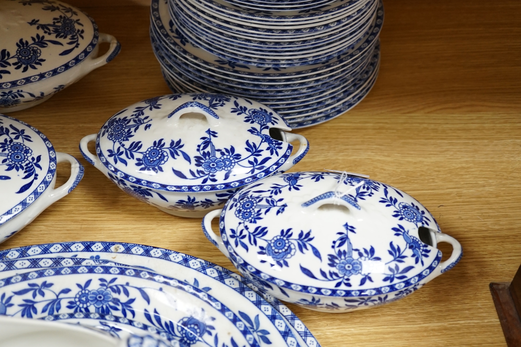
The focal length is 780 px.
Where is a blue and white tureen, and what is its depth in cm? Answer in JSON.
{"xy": [332, 240], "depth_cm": 63.8}
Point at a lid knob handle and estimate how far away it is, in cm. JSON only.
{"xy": [193, 110], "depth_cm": 72.2}
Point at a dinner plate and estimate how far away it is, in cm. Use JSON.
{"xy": [268, 72], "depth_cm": 79.7}
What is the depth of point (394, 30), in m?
0.974
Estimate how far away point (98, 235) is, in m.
0.756
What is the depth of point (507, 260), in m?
0.730
